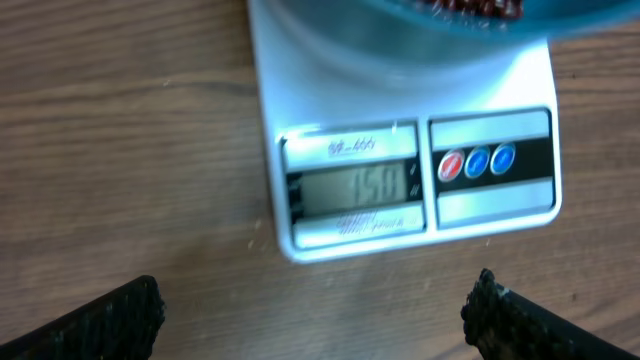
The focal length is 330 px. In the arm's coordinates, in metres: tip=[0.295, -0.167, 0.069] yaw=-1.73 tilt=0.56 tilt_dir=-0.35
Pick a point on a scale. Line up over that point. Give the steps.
Scale: at (401, 100)
Spot straight below the gripper: (303, 261)
Offset right in the picture ≈ 0.048 m
Offset up in the picture ≈ 0.081 m
Picture right, in the arm's axes = (cos(yaw), sin(yaw)) = (cos(-1.73), sin(-1.73)) = (-0.159, -0.987)
Picture up, in the arm's axes = (-sin(yaw), cos(yaw)) = (0.987, -0.159)
Move = offset right × picture right + offset up × picture up = 0.048 × (-0.159, -0.987) + 0.081 × (0.987, -0.159) = (0.072, -0.060) m
Goal = tip + move = (0.295, -0.167) + (0.072, -0.060) = (0.367, -0.227) m
Length of the move = √(0.072² + (-0.060)²) = 0.094 m
Lined up before the move (within 0.02 m)? 0.094 ≥ 0.02, so no
